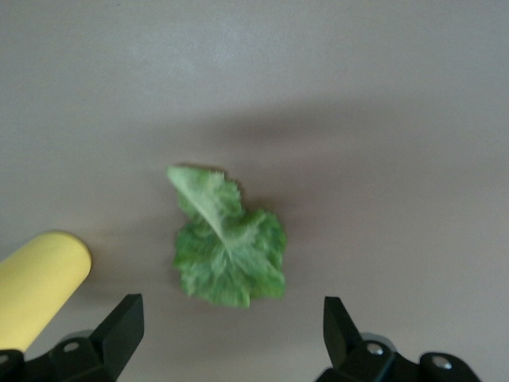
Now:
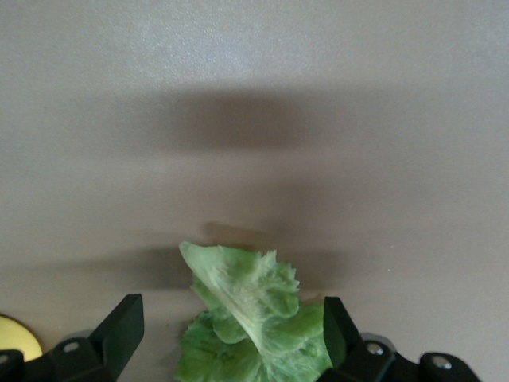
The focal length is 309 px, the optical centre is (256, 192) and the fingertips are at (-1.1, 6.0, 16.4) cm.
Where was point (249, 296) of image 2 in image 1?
[209, 201]
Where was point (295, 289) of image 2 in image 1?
[238, 196]
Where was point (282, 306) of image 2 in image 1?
[232, 208]
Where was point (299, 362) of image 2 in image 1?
[250, 250]
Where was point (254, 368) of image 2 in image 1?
[220, 253]
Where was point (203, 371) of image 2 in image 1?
[190, 260]
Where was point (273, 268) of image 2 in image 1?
[222, 183]
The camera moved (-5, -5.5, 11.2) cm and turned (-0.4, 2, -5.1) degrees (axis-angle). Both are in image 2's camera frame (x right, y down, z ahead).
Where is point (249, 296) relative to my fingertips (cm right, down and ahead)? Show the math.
Same point in image 1: (209, 201)
Lens distortion: small
Corrected for the turn = (209, 201) rotated by (0.4, -2, 5.1) degrees = (197, 194)
Parallax in y = 194 - 296 = -102 px
Pixels from centre = 194 - 192 = 2 px
Depth = (focal length * move down - pixels from centre * move ahead) / parallax = (309 * (-5.5) - 2 * 11.2) / (-102) = (-1699.5 - 22.4) / (-102) = -1721.9 / (-102) = 16.9 cm
Right of the camera = (x - centre x) * depth / focal length = (249 - 256) * 16.9 / 309 = -0.4 cm
Down from the camera = (y - centre y) * depth / focal length = (296 - 192) * 16.9 / 309 = 5.7 cm
From the fingertips = (right, down, depth) - fingertips = (-0.4, 5.7, 16.9) - (-1.1, 6.0, 16.4) = (0.7, -0.3, 0.5) cm
Would closing now pinch that exact spot? maybe
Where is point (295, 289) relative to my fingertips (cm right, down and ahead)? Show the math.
Same point in image 1: (238, 196)
Lens distortion: small
Corrected for the turn = (238, 196) rotated by (0.4, -2, 5.1) degrees = (227, 192)
Parallax in y = 192 - 289 = -97 px
Pixels from centre = 192 - 192 = 0 px
Depth = (focal length * move down - pixels from centre * move ahead) / parallax = (309 * (-5.5) - 0 * 11.2) / (-97) = (-1699.5 - 0) / (-97) = -1699.5 / (-97) = 17.5 cm
Right of the camera = (x - centre x) * depth / focal length = (295 - 256) * 17.5 / 309 = 2.2 cm
Down from the camera = (y - centre y) * depth / focal length = (289 - 192) * 17.5 / 309 = 5.5 cm
From the fingertips = (right, down, depth) - fingertips = (2.2, 5.5, 17.5) - (-1.1, 6.0, 16.4) = (3.3, -0.5, 1.1) cm
Would closing now pinch that exact spot? maybe
